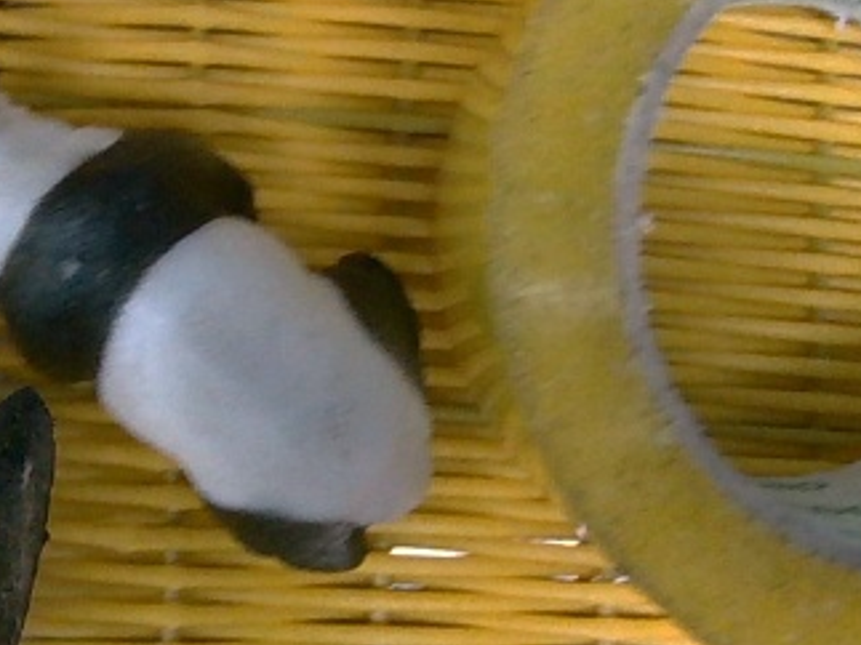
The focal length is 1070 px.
- Suppose I mirror this picture across its horizontal axis. Would the panda then appear on the left or right?
- left
- Would the panda have to move leftward in the picture to reach its centre?
- no
